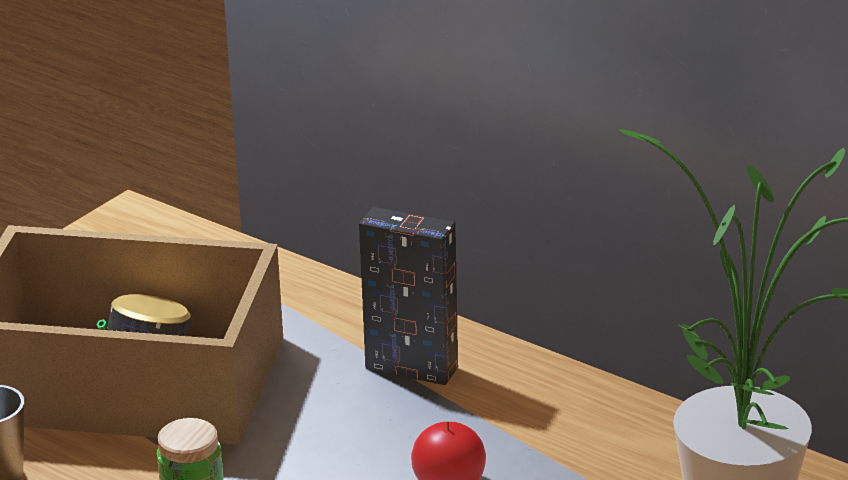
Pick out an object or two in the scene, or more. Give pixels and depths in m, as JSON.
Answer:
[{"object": "jar", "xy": [189, 451], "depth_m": 2.212}]

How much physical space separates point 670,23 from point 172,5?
2.97 meters

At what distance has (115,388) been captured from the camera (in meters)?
2.39

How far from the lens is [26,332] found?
2372 millimetres

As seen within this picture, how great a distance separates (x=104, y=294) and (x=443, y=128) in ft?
1.55

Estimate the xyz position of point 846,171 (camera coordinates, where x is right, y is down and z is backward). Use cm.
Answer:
(44.2, -7.2, -245.5)

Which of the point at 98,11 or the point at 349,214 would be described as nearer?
the point at 349,214

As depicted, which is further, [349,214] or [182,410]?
[349,214]

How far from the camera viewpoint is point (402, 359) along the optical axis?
2.48m

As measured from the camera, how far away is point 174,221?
109.84 inches

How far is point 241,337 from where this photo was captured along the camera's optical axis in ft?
7.78

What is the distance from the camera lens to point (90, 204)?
4575mm

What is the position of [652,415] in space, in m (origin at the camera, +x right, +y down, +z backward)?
(0.236, 0.181, -2.426)

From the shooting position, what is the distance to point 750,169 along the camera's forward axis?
6.943ft

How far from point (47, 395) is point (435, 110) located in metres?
0.63

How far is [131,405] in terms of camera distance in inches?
94.36

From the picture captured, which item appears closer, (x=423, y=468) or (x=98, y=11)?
(x=423, y=468)

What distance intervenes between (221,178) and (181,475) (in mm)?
2459
